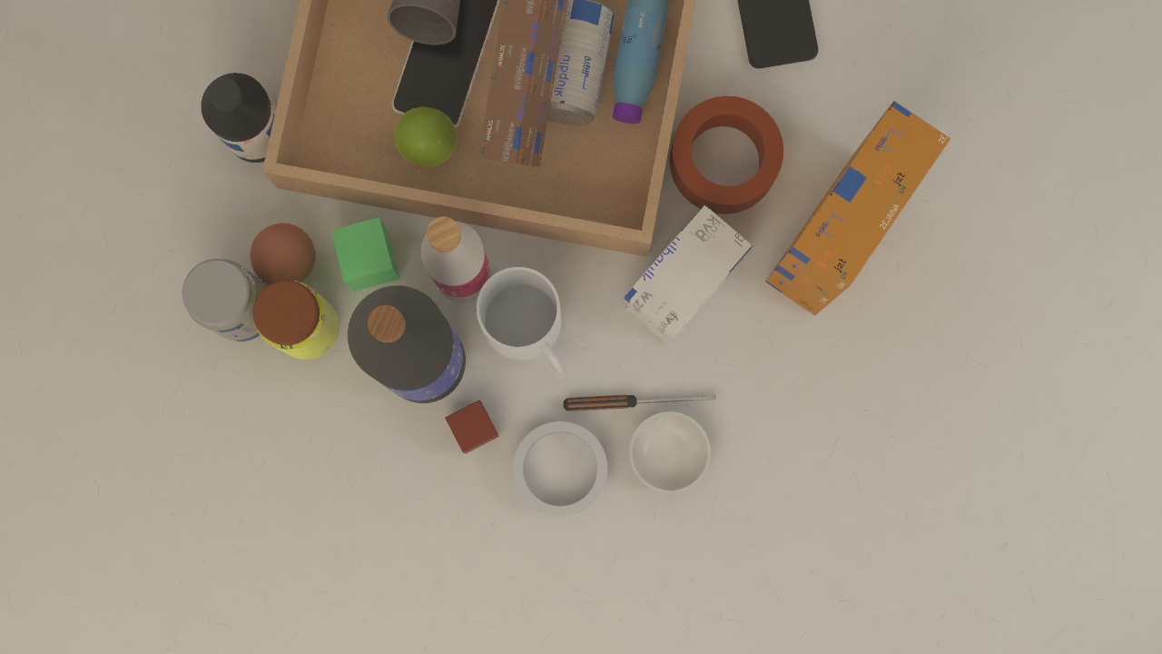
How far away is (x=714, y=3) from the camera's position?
1.60 m

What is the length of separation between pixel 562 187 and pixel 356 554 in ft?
1.44

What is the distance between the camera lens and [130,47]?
5.229 ft

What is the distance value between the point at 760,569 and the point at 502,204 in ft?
1.53

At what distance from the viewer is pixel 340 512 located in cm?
153.1

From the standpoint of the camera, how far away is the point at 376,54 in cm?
159.0

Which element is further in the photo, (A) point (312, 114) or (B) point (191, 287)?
(A) point (312, 114)

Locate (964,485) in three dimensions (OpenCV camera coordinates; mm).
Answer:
(397, 164, 1535)

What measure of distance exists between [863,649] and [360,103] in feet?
2.54

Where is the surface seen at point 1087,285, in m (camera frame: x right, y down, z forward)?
(0.534, -0.044, 1.562)

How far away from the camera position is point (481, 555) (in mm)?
1525

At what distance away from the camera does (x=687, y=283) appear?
1484 millimetres

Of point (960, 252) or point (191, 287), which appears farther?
point (960, 252)

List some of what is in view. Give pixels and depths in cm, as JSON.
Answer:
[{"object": "bottle", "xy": [638, 57], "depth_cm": 154.4}, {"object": "block", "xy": [365, 254], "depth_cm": 149.8}]

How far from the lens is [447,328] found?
1.34 metres

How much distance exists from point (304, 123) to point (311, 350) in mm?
257

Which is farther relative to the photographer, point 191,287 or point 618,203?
point 618,203

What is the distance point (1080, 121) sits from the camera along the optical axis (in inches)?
62.41
